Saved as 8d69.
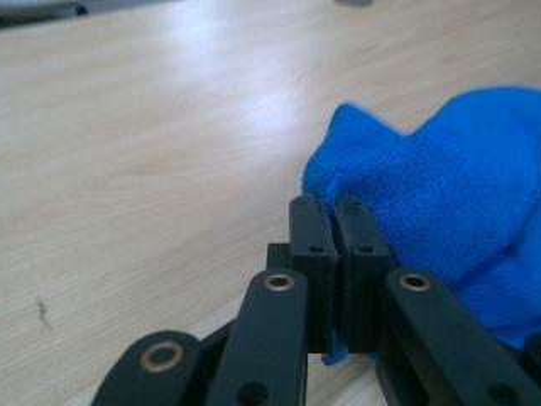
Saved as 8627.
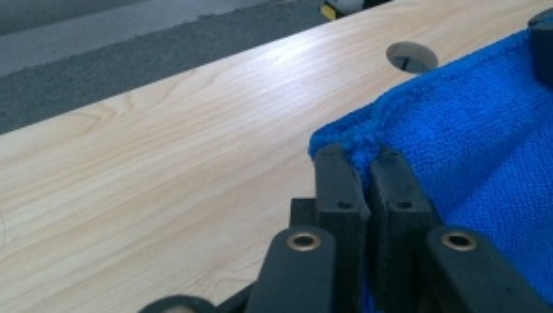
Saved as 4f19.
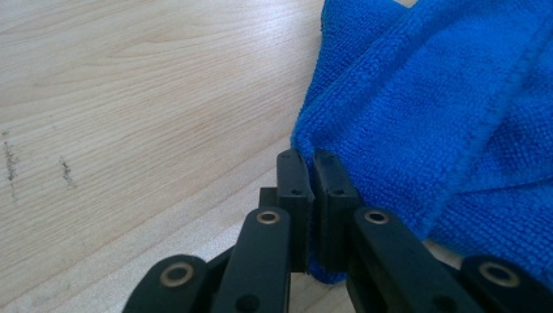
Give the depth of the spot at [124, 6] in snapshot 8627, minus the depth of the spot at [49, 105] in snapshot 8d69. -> 1.194 m.
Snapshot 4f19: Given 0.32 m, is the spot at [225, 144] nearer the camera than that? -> Yes.
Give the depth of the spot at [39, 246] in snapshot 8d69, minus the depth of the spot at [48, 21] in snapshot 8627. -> -1.203 m.
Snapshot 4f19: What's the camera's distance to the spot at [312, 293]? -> About 0.100 m.
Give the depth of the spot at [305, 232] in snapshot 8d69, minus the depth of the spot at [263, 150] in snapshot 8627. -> -0.207 m.
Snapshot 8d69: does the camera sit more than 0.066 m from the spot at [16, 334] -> Yes.
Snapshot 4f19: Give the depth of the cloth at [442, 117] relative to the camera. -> About 0.122 m.
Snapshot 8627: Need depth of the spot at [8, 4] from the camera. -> About 1.445 m.
